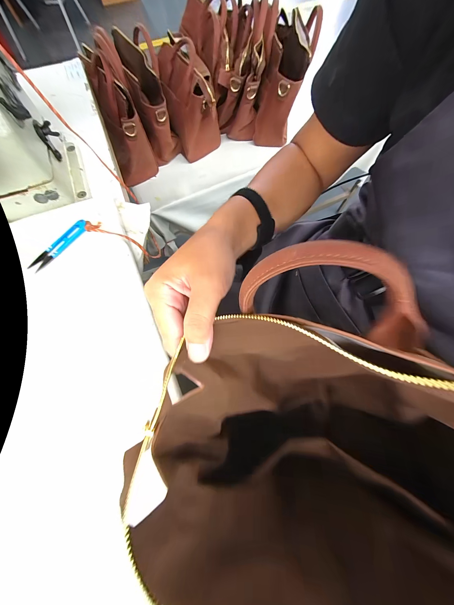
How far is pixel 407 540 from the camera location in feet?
0.402

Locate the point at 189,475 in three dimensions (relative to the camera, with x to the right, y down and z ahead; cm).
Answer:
(-2.7, 12.6, 15.3)

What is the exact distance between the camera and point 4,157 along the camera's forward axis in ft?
0.868

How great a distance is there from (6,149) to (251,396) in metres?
0.407

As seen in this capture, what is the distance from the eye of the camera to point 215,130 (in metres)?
0.615

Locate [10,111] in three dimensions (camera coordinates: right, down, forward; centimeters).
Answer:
(-25.9, -22.9, 25.3)

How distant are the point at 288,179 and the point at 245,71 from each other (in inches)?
20.41

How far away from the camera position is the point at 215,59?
0.571 meters

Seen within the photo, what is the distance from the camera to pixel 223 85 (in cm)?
56.5

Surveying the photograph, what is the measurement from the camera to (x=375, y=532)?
130mm

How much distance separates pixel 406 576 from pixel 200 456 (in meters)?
0.137

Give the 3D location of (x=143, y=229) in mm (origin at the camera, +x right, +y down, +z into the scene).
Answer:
(-141, -123, 355)

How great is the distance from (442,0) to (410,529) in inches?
12.78

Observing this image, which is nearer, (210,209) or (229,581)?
(229,581)

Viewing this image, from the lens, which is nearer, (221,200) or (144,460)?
(144,460)

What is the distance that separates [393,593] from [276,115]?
2.700 feet

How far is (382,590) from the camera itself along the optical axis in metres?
0.104

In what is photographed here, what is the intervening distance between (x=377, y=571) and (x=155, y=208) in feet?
2.344

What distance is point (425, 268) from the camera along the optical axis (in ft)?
0.624

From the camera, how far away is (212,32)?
0.559m

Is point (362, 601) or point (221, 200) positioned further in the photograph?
point (221, 200)

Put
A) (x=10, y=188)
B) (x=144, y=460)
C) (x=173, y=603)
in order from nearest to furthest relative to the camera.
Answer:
(x=173, y=603), (x=144, y=460), (x=10, y=188)

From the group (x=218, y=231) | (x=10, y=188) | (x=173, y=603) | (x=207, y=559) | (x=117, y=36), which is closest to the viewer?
(x=173, y=603)
